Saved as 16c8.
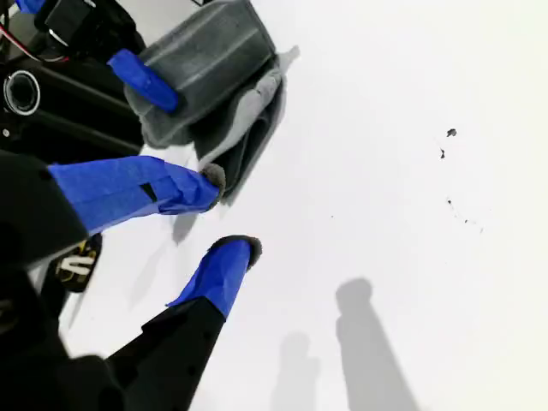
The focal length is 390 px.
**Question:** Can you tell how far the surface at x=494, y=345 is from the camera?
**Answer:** 4.6 in.

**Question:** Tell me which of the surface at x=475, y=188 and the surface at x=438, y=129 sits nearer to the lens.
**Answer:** The surface at x=475, y=188 is nearer the lens.

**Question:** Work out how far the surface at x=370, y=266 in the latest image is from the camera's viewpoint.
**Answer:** Roughly 6.5 in from the viewpoint.

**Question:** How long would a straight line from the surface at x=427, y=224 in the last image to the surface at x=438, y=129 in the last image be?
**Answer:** approx 1.7 in

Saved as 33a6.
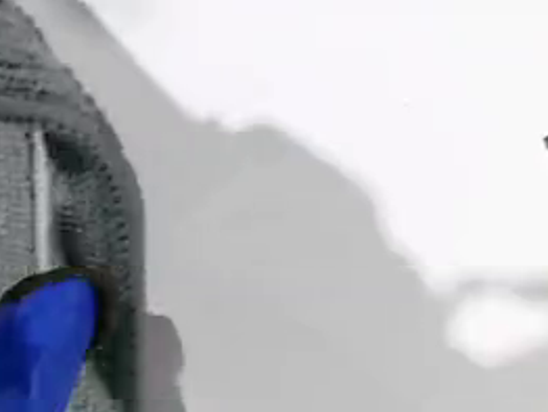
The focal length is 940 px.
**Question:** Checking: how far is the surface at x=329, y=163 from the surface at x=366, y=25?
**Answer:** 0.8 in

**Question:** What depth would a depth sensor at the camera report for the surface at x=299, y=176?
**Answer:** 5.8 in.

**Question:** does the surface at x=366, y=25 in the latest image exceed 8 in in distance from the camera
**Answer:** no

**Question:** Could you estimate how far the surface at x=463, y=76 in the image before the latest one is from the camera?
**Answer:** About 6.4 in.

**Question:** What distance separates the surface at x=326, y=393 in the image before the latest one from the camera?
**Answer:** The depth is 6.4 in.

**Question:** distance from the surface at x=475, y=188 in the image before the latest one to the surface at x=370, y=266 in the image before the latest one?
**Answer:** About 2.0 in, straight-line.

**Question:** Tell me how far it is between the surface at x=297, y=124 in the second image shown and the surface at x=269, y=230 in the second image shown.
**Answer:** Best guess: 0.7 in.

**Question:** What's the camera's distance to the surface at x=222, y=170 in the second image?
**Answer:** 6.0 in, roughly.

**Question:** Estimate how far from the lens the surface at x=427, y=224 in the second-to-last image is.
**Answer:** About 5.9 in.

